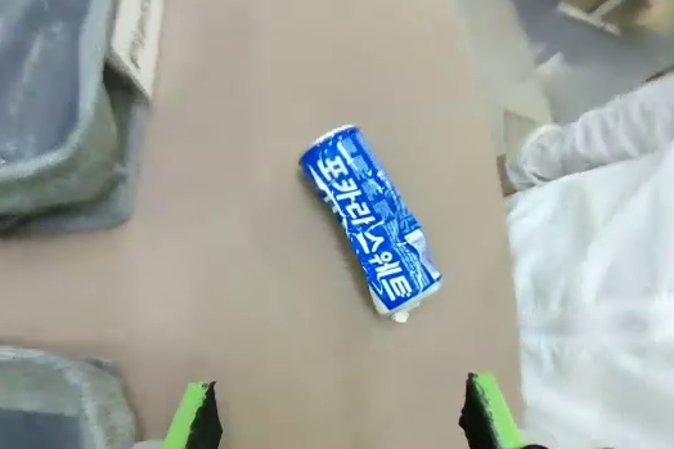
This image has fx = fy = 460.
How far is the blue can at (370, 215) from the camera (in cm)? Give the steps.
True size ≈ 12.6 cm
Edge pixels: (327, 134), (417, 303)
Apparent size = sqrt((417 - 327)^2 + (303 - 134)^2) = 191 px
Depth = focal length * true size / apparent size = 460 * 12.6 / 191 = 30.3 cm
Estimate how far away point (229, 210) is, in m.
0.319
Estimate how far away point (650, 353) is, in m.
0.269
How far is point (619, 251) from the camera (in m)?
0.306
